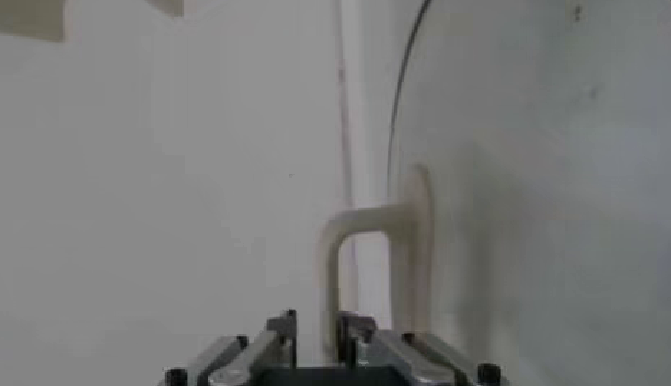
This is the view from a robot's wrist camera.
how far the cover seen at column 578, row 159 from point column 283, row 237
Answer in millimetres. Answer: 436 mm.
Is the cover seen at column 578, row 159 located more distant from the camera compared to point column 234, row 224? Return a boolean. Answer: False
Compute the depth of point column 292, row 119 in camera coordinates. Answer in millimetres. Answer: 535 mm.
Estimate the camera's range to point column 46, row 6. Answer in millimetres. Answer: 200 mm.
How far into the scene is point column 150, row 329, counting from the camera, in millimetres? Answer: 555 mm.
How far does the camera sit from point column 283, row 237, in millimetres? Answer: 557 mm.
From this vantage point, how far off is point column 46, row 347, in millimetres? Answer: 541 mm.
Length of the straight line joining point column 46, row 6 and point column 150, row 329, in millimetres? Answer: 446 mm.
